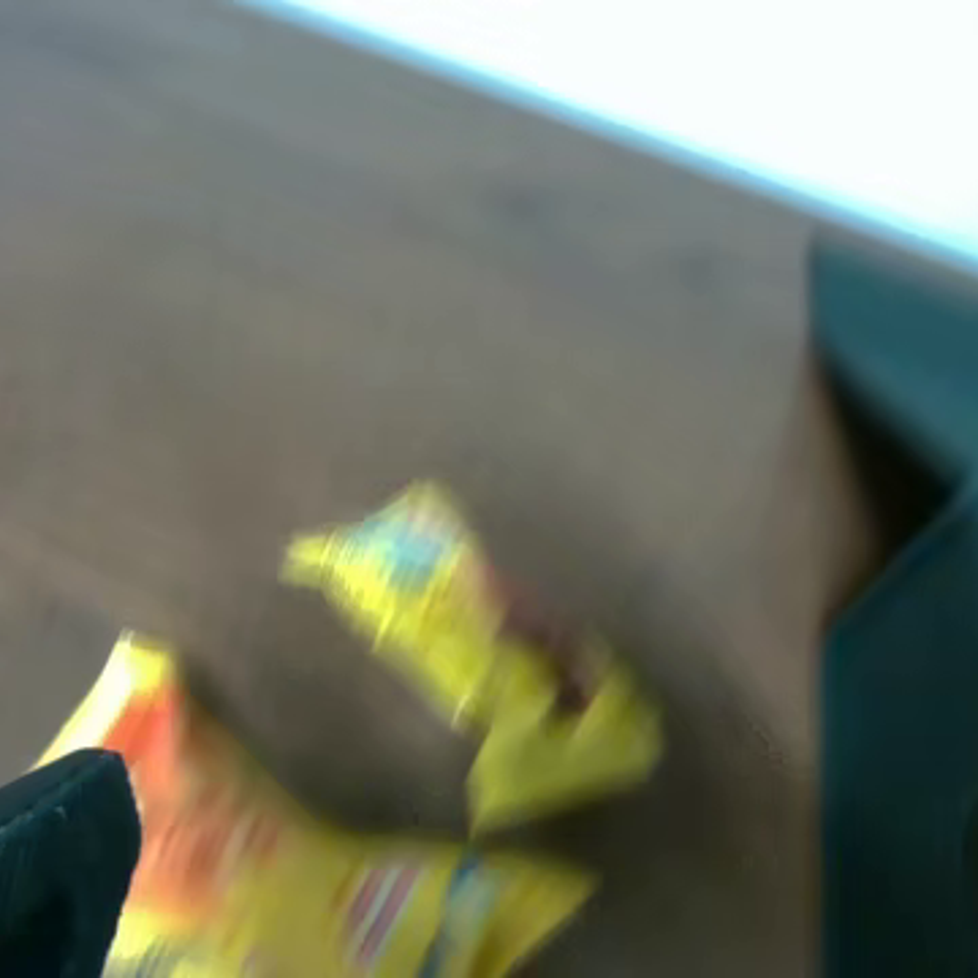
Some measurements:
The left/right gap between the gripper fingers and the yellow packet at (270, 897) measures 5.2 centimeters to the left.
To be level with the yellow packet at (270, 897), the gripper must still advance 4.6 centimeters.
